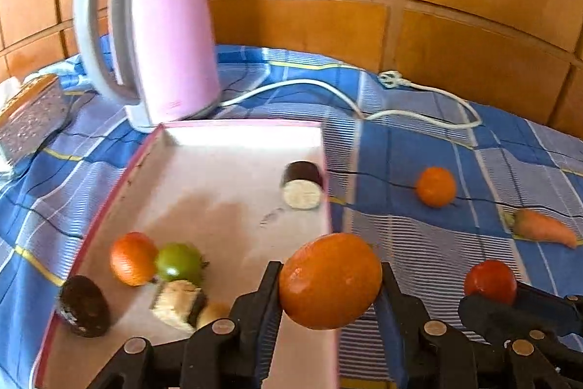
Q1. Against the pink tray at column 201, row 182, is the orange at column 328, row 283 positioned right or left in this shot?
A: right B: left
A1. A

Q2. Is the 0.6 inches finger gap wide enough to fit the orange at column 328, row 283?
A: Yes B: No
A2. B

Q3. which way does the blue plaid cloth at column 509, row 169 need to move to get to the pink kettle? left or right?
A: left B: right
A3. A

